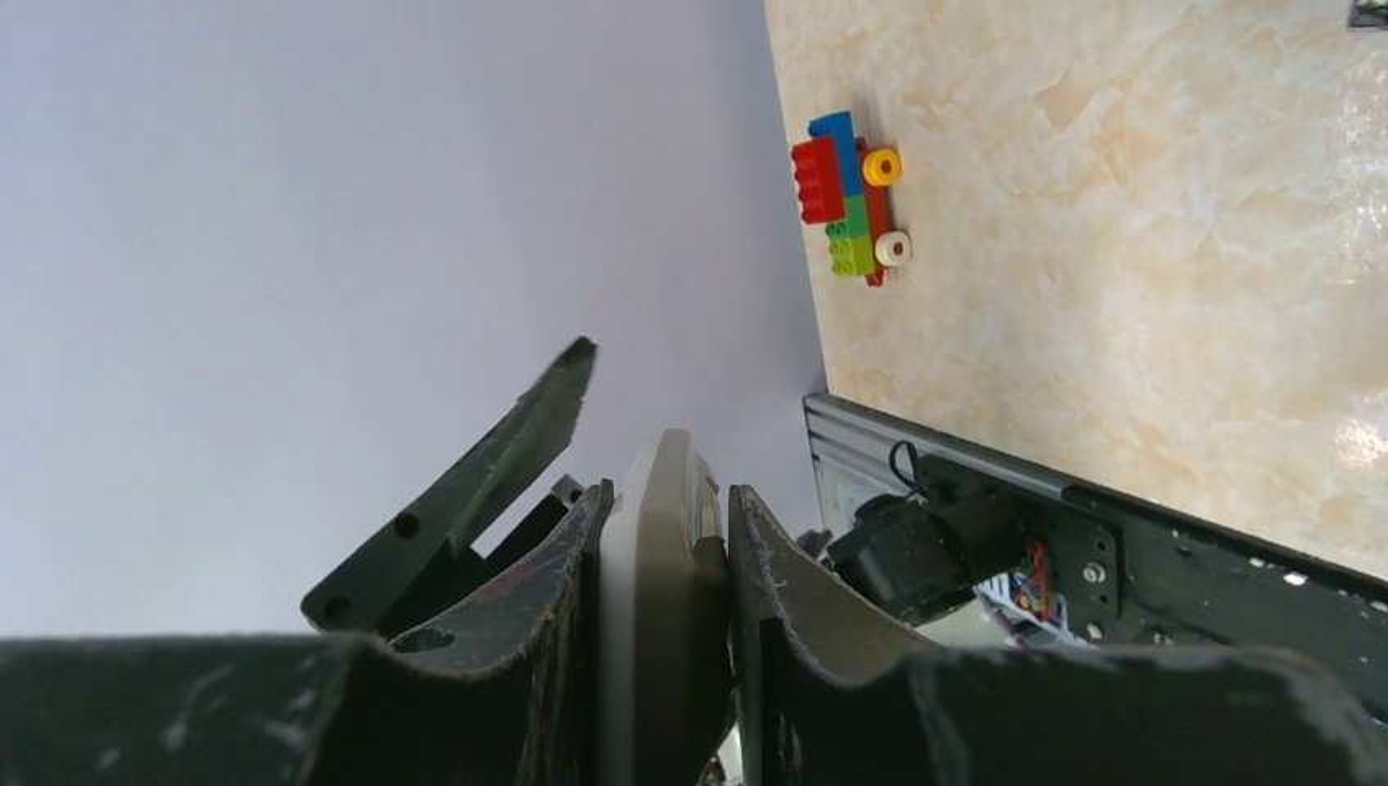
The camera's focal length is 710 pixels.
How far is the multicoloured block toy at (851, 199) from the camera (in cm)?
55.1
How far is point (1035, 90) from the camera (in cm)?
42.1
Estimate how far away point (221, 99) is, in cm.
57.7
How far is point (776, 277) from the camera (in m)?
0.785
